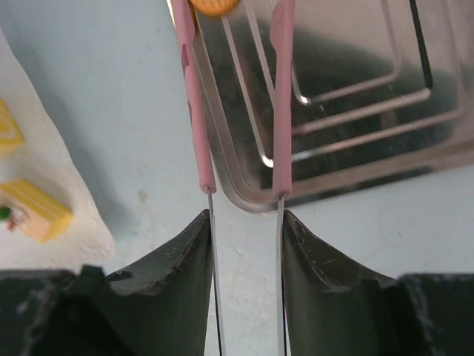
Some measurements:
The yellow cake slice at (30, 210), left or right of the fingertips, and how much? Use a full sentence. Answer: Compared with the fingertips, the yellow cake slice at (30, 210) sits off to the side by 19.7 centimetres left.
From this vantage point, how far off is the yellow cake slice at (30, 210)? Use a full sentence. Answer: From the lens, the yellow cake slice at (30, 210) is about 28.9 centimetres away.
